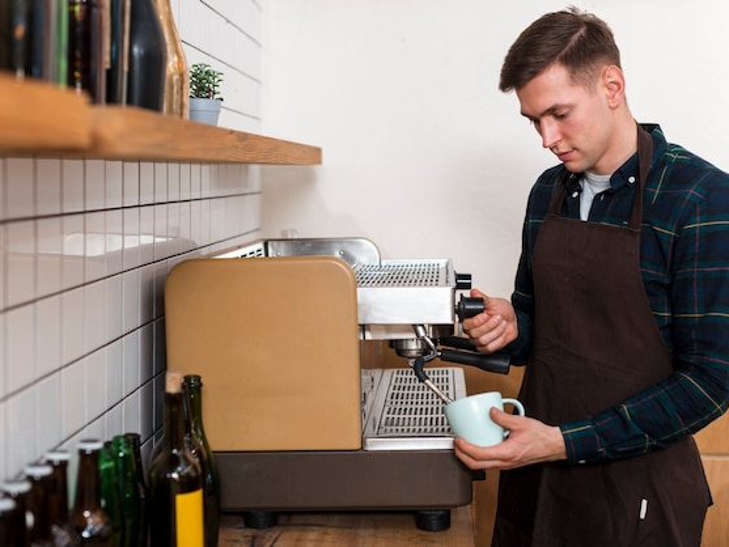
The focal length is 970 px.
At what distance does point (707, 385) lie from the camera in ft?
5.07

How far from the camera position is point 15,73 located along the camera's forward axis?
85cm

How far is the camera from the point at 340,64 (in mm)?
2641

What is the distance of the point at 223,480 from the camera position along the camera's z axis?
1524mm

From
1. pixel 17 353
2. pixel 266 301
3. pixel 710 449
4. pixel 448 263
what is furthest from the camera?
pixel 710 449

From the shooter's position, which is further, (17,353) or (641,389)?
(641,389)

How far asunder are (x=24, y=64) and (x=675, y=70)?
2040mm

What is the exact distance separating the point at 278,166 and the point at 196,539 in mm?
1562

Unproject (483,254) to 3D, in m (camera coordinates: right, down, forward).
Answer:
(0.33, -0.05, 2.64)

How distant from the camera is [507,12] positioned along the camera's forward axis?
2.57m

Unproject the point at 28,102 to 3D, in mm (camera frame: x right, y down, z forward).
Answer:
(-222, -113, 638)

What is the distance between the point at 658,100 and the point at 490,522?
121 cm

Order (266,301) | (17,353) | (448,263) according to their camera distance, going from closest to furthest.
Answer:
(17,353) → (266,301) → (448,263)

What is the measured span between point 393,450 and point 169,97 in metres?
0.64

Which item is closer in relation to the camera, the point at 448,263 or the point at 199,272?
the point at 199,272

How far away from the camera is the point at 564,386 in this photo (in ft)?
5.83

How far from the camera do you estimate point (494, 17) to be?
8.44 feet

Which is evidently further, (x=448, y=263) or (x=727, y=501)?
(x=727, y=501)

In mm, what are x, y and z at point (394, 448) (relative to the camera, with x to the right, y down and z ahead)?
(47, 275, 1520)

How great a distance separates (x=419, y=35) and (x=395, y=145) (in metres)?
0.30

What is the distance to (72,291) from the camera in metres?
1.29

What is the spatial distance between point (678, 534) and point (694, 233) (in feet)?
1.73

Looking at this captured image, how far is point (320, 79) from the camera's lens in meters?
2.65
